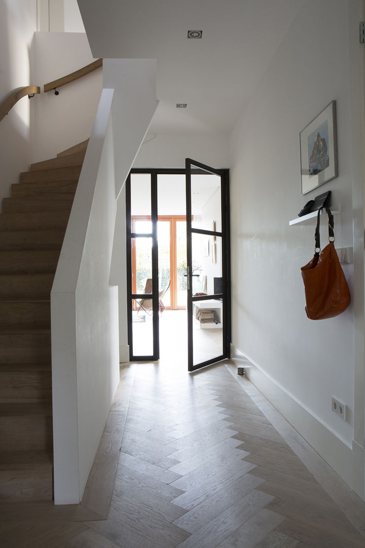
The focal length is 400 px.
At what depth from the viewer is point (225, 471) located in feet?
7.13

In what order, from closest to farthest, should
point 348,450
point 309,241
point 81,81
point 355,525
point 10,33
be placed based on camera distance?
point 355,525 → point 348,450 → point 309,241 → point 10,33 → point 81,81

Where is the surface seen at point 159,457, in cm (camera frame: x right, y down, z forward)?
(-13, 108, 236)

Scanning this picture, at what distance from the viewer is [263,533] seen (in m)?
1.65

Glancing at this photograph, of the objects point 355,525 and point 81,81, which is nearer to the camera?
point 355,525

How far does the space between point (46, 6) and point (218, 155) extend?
118 inches

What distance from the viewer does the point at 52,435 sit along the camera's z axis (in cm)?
206

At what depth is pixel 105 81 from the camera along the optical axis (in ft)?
11.8

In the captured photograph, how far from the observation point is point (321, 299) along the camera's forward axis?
2.01 m

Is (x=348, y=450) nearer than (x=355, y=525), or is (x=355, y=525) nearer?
(x=355, y=525)

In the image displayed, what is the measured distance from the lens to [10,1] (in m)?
3.87

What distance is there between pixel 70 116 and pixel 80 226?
10.5 feet

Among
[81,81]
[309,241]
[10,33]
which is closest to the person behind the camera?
[309,241]

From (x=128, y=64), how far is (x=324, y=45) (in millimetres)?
1954

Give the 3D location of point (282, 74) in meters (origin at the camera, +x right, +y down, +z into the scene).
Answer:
(0.75, -1.48, 2.97)

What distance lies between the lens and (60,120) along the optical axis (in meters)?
4.70

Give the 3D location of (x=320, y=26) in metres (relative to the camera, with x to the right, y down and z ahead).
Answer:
(0.79, -1.43, 2.30)

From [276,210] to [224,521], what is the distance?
7.26 ft

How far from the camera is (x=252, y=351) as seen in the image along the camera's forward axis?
4.01m

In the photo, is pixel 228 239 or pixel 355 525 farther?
pixel 228 239

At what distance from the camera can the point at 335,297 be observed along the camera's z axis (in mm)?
1970

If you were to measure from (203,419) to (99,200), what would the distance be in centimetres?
173

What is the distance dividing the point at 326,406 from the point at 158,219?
30.7 feet
